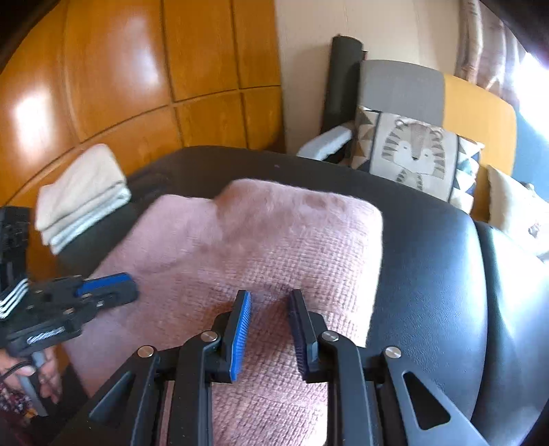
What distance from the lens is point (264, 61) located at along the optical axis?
0.855m

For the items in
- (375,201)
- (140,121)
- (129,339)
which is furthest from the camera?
(140,121)

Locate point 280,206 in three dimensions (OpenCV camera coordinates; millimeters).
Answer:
(8, -27, 184)

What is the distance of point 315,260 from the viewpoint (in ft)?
0.436

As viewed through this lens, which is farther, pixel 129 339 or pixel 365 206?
pixel 365 206

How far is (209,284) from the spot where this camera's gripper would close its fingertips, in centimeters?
4.2

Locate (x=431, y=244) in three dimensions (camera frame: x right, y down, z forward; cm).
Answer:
(22.7, 1.0, 23.4)

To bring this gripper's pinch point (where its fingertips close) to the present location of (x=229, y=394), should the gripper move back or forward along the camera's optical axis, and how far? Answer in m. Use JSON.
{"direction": "back", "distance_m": 0.046}

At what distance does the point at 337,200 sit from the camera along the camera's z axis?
17.7 cm

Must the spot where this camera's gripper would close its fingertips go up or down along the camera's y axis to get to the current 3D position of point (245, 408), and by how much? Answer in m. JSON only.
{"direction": "down", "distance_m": 0.048}

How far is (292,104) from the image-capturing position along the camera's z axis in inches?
43.62

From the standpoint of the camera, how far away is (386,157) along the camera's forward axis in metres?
0.626

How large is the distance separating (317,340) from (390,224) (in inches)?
10.24

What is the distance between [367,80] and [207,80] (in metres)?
0.675

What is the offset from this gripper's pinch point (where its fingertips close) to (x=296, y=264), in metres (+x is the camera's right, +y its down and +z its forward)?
(0.015, -0.019, 0.004)

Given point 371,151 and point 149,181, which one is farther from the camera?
point 371,151

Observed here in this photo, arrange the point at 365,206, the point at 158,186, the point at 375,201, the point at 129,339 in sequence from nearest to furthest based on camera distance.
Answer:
1. the point at 129,339
2. the point at 365,206
3. the point at 375,201
4. the point at 158,186

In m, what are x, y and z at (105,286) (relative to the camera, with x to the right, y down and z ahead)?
(-0.125, 0.038, 0.120)

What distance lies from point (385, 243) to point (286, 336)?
0.205m

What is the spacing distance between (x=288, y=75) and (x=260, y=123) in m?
0.379

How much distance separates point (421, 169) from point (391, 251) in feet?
1.840

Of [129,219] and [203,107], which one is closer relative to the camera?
[129,219]

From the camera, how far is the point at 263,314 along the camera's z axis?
113 mm

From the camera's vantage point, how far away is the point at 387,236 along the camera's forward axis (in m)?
0.255

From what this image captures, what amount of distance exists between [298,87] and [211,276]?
127.8 centimetres

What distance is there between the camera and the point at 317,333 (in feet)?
0.262

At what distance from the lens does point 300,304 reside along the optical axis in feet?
0.324
